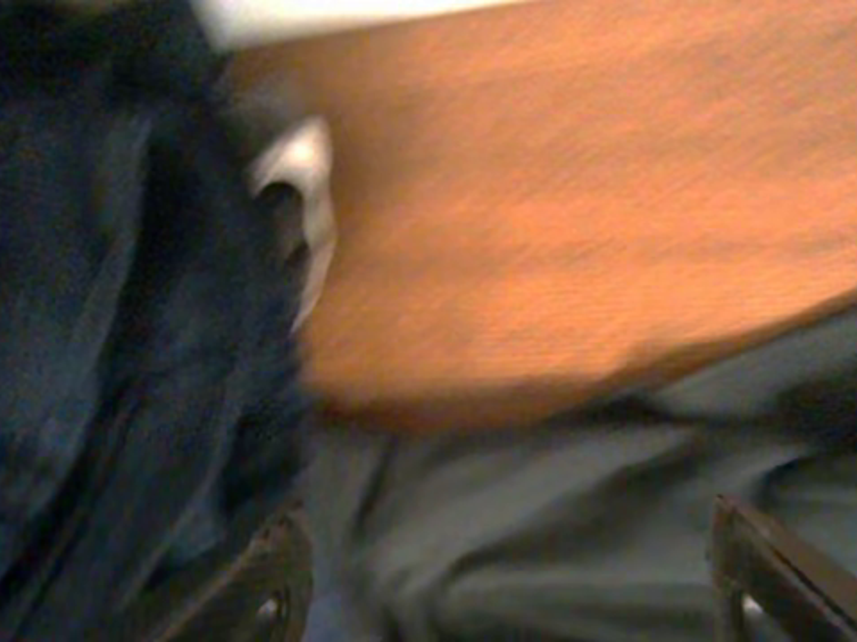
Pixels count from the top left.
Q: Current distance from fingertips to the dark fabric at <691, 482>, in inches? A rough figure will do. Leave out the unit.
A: 5
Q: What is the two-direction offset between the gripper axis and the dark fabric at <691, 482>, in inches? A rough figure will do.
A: 3 right, 3 down
